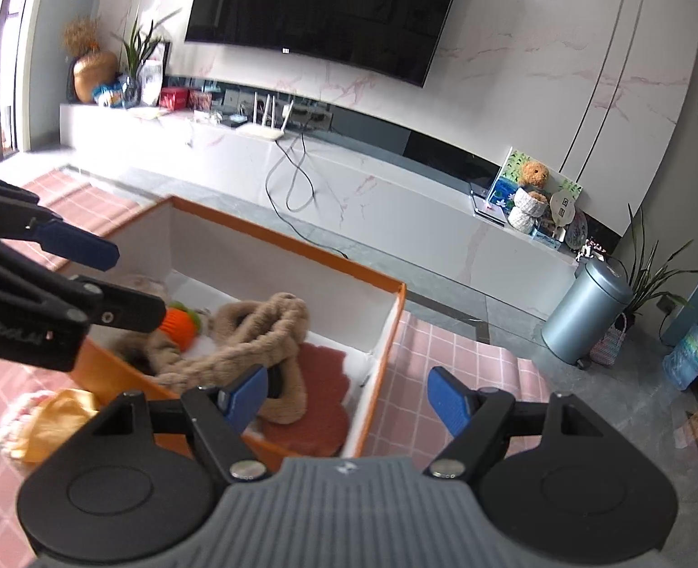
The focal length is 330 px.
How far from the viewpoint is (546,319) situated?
137.4 cm

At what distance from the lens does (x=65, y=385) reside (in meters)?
0.242

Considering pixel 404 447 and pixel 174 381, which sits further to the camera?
pixel 404 447

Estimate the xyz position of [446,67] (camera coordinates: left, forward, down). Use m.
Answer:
(-0.405, 1.170, -0.906)

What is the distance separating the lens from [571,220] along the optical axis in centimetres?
126.7

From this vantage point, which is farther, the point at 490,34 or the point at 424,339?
the point at 490,34

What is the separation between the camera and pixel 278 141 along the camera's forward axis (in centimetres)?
131.0

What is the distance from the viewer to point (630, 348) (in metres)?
1.447

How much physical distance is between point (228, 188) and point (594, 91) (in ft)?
5.659

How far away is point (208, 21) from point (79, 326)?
176.2 cm

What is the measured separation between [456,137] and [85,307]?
1497 millimetres

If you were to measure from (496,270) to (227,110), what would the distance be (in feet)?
4.895

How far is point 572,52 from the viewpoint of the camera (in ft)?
3.098

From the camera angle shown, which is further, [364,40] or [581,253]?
[581,253]

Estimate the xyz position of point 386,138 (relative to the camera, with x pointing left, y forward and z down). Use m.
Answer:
(-0.167, 1.420, -0.653)

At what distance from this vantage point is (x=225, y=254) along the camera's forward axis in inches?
14.75

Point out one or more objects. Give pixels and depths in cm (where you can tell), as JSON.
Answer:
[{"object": "pink checked cloth", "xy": [440, 362]}, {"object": "white marble TV bench", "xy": [399, 203], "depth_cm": 129.7}, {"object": "red-brown sponge mat", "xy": [318, 394], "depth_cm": 29.8}, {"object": "water bottle", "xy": [690, 353]}, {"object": "orange plush carrot", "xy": [177, 326], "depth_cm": 29.1}, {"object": "grey bin", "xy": [585, 312], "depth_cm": 107.4}]

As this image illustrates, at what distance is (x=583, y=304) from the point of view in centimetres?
108.0
